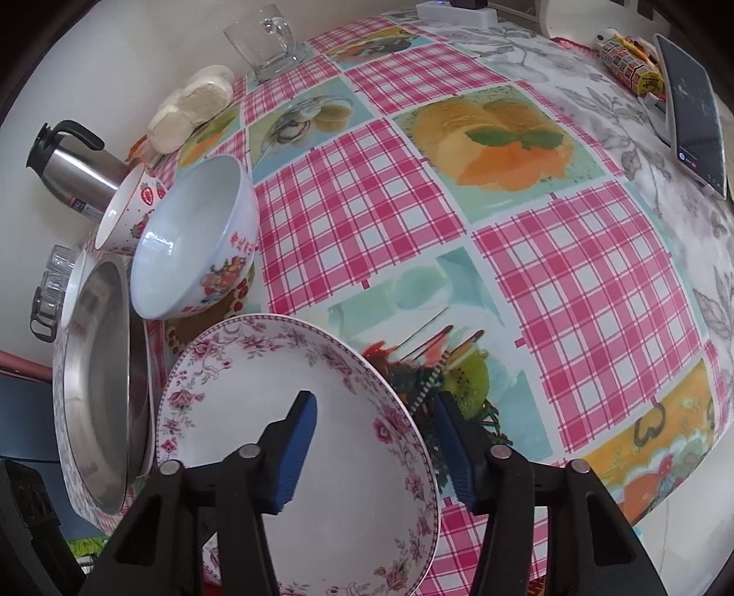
1. Where along the depth axis is the spot at pixel (421, 293), counting from the camera? Roughly is fine.
That's 14 cm.
2. How far off is the spot at pixel (513, 281) from whoever took this picture? Roughly is fine.
The camera is 13 cm from the spot at pixel (513, 281).
3. Report the depth value at the bench at (573, 284). Roughly is fine.
Approximately 12 cm.
4. how far away is the spot at pixel (569, 347) from the bench at (573, 284)
Roughly is fine.
Around 3 cm.
5. I'd like the distance from the camera to the spot at pixel (514, 207). Roughly is fine.
Somewhere near 13 cm.
